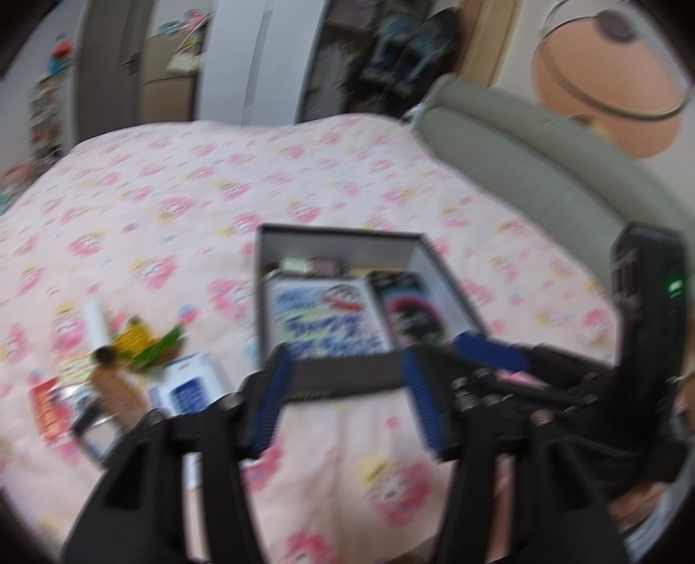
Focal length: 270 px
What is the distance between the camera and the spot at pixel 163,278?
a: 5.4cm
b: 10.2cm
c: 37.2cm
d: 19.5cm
c

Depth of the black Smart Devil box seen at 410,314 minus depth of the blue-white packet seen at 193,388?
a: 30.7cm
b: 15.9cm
b

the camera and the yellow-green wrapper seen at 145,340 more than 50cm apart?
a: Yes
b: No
b

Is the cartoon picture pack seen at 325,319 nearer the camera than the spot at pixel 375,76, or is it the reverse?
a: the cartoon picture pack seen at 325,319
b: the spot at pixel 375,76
a

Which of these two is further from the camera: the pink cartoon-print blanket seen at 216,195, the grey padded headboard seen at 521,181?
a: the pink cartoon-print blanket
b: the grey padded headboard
b

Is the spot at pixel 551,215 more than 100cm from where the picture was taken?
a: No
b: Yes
a

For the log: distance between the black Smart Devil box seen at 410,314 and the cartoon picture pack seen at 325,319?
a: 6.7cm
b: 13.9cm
b

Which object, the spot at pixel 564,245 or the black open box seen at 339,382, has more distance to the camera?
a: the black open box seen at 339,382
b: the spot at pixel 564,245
b

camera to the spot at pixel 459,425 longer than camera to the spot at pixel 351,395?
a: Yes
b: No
b

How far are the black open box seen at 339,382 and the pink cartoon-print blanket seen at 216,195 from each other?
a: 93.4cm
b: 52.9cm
b

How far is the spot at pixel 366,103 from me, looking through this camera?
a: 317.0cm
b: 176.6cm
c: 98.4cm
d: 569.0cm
b

